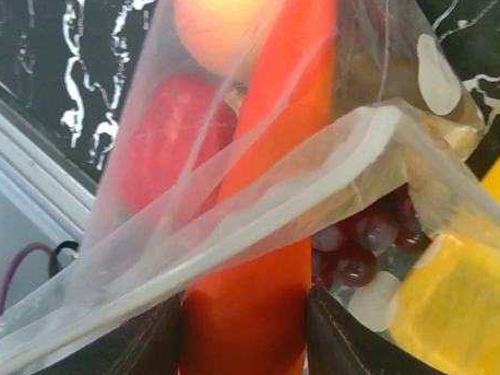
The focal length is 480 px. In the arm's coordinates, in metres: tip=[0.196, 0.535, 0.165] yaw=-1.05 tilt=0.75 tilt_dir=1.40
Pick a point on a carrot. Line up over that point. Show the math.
Carrot: at (245, 350)
Where the gripper would land: (384, 177)
Error right in the picture ≈ 0.020 m, after correcting for the viewing angle (in raw pixels, the point is left of the landing spot)
Error up in the picture ≈ -0.003 m
Picture right, in the arm's axes = (cos(yaw), sin(yaw)) = (cos(-1.05), sin(-1.05)) = (0.498, -0.867)
Picture up, in the arm's axes = (-sin(yaw), cos(yaw)) = (0.867, 0.498)
Move = error right × picture right + error up × picture up = 0.020 × (0.498, -0.867) + (-0.003) × (0.867, 0.498) = (0.007, -0.019) m
Target = tip + move = (0.196, 0.535) + (0.007, -0.019) = (0.203, 0.516) m
Distance to move = √(0.007² + (-0.019)²) = 0.02025 m
Lined up to begin with (within 0.02 m)? 0.02025 ≥ 0.02, so no
